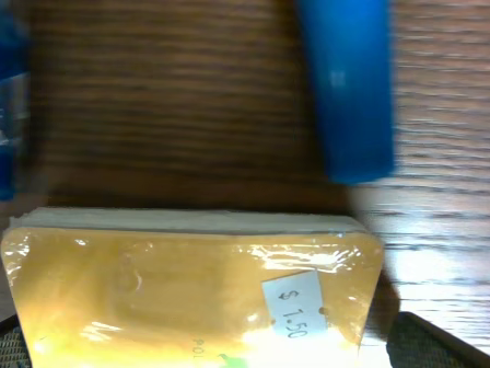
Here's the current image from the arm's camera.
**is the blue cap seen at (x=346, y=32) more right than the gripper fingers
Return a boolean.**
true

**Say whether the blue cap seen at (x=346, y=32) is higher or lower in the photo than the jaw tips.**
higher

